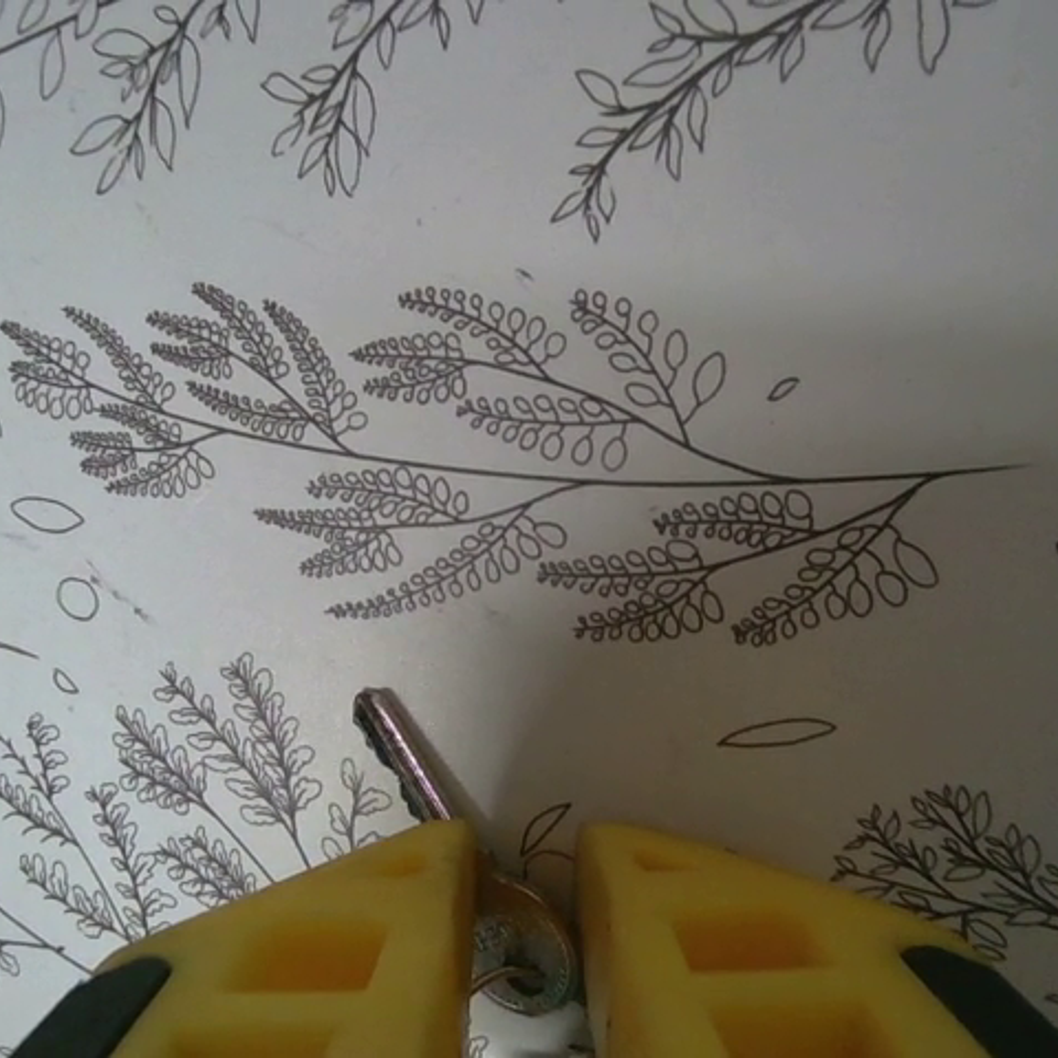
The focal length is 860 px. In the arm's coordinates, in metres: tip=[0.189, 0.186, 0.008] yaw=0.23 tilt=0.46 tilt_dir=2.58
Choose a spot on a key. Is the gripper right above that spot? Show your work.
Key: at (525, 957)
Spot straight below the gripper: (532, 854)
Offset right in the picture ≈ -0.002 m
Offset up in the picture ≈ -0.012 m
Picture right, in the arm's axes = (cos(yaw), sin(yaw)) = (cos(0.23), sin(0.23)) = (0.974, 0.228)
Picture up, in the arm's axes = (-sin(yaw), cos(yaw)) = (-0.228, 0.974)
Move = offset right × picture right + offset up × picture up = -0.002 × (0.974, 0.228) + (-0.012) × (-0.228, 0.974) = (0.001, -0.012) m
New position = tip + move = (0.189, 0.186) + (0.001, -0.012) = (0.190, 0.174) m
Distance to move = √(0.001² + (-0.012)²) = 0.012 m
Lined up (within 0.02 m)? 0.012 < 0.02, so yes
